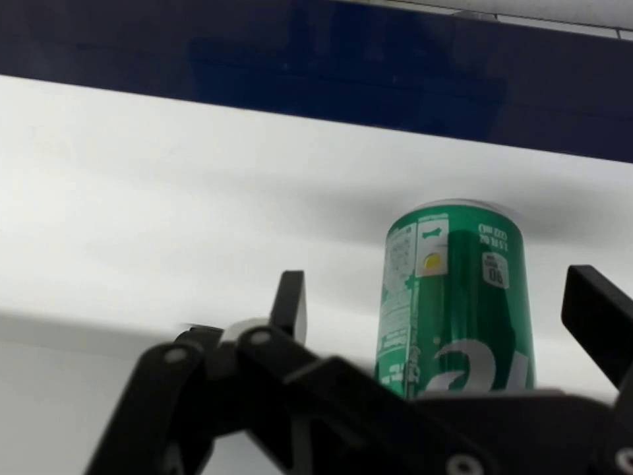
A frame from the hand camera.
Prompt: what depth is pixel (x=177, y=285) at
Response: 0.296m.

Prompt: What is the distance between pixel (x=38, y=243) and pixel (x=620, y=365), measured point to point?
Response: That's roughly 0.283m.

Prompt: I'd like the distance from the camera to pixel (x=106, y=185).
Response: Its depth is about 0.220m.

